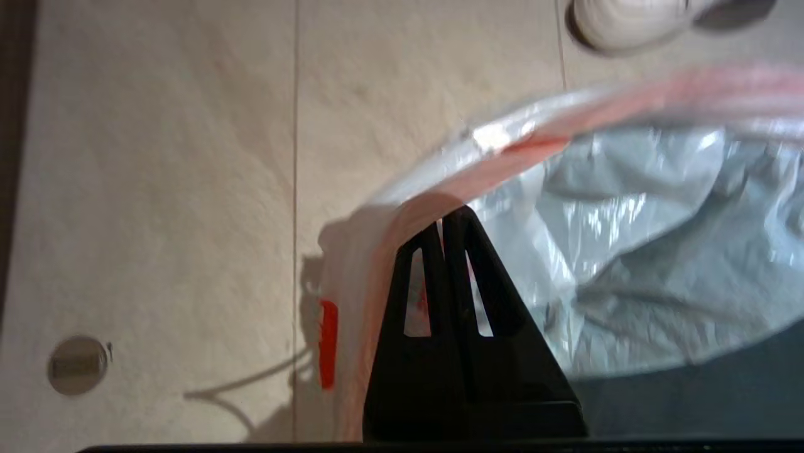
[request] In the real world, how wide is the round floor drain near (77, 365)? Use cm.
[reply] 6.4 cm
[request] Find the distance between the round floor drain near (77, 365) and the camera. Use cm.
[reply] 45.1 cm
